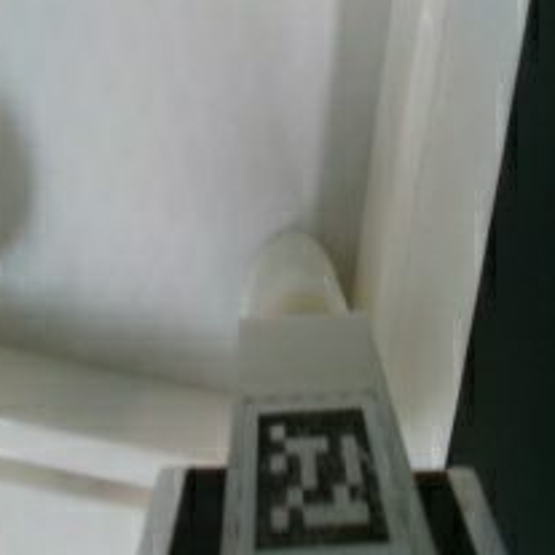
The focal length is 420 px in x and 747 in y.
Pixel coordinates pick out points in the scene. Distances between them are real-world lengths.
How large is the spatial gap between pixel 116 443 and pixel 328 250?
7.0cm

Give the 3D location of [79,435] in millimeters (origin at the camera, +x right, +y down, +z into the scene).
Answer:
(-54, 24, 116)

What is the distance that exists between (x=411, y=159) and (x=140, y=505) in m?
0.090

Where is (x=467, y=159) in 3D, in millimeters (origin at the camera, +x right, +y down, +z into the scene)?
(48, -17, 106)

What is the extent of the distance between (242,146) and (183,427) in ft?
0.166

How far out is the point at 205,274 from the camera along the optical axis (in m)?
0.135

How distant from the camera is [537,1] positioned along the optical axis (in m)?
0.128

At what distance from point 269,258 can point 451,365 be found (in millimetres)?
54

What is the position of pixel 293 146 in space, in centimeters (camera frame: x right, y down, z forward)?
(0.5, -2.3, 13.0)

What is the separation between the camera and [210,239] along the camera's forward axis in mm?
133

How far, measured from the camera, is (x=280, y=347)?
81 millimetres

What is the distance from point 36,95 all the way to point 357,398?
0.346ft

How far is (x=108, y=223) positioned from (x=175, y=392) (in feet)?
0.119

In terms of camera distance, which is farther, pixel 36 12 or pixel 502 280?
pixel 502 280

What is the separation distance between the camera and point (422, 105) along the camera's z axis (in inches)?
4.07

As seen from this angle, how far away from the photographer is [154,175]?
129mm

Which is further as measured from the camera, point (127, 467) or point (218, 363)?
point (218, 363)

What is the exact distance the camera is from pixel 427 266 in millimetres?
111

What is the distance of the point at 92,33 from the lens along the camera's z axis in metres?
0.121

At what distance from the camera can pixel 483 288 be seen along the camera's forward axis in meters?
0.144
